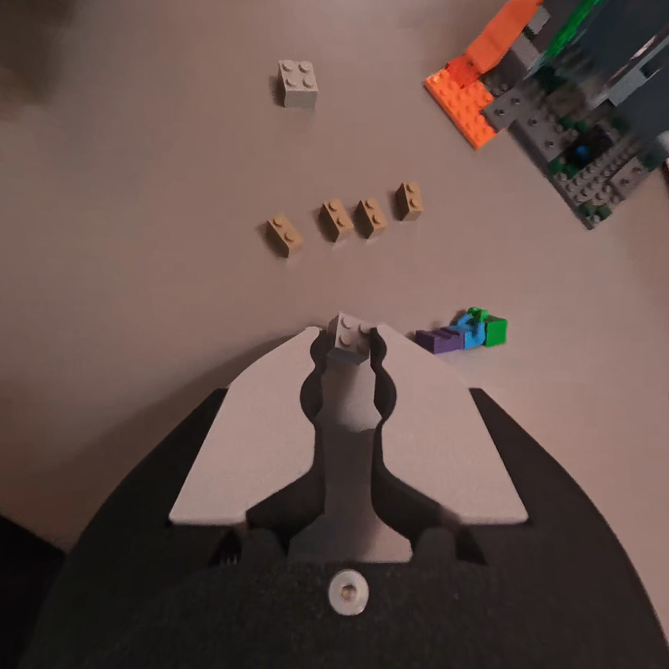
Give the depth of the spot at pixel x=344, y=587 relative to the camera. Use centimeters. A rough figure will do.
Around 5 cm
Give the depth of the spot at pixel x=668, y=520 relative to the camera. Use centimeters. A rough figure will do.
Around 17 cm
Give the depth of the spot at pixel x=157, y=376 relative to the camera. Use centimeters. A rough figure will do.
Around 14 cm
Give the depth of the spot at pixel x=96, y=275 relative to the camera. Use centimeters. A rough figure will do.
Around 14 cm
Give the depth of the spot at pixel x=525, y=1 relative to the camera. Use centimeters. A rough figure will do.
Around 18 cm
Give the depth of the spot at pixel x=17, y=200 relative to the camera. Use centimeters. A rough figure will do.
Around 14 cm
